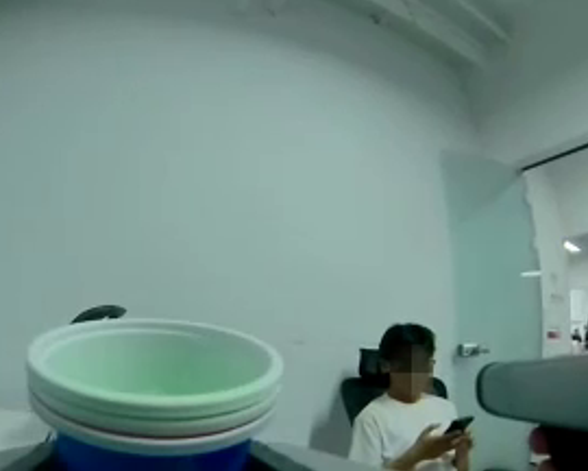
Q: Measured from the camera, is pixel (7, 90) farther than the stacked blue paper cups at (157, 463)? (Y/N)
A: Y
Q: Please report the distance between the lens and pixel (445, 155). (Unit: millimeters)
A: 2538 millimeters
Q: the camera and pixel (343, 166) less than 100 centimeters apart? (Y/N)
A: N
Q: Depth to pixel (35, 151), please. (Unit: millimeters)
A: 1037 millimeters
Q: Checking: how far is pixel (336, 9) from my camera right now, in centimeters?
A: 243.1 centimeters
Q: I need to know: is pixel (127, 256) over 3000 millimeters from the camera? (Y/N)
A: N
